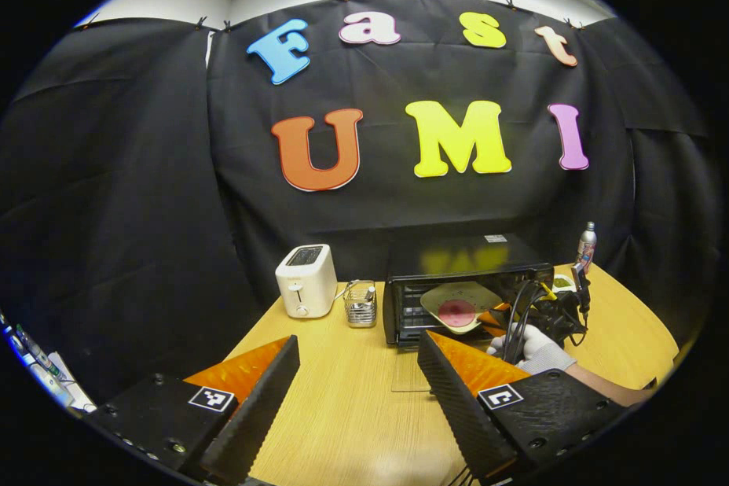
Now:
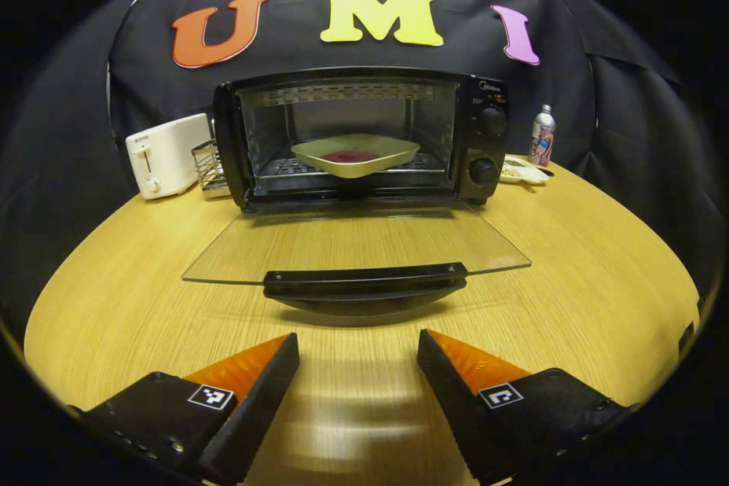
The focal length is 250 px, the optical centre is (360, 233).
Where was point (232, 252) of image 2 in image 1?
[394, 372]
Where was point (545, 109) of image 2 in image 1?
[589, 227]
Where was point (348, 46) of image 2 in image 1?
[436, 181]
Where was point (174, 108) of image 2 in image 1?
[293, 228]
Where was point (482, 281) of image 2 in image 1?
hidden
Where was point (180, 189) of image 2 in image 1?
[322, 314]
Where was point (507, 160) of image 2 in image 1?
[557, 279]
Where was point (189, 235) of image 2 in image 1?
[354, 358]
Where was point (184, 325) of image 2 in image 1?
[379, 414]
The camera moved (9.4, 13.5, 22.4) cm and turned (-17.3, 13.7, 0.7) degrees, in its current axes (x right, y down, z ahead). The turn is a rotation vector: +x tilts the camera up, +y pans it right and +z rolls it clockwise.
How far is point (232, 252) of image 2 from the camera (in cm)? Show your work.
Same point in image 1: (394, 372)
Lens distortion: too large to triangulate
Depth ≈ 23.7 cm
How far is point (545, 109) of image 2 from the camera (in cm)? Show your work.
Same point in image 1: (589, 227)
Lens distortion: too large to triangulate
Depth ≈ 39.7 cm
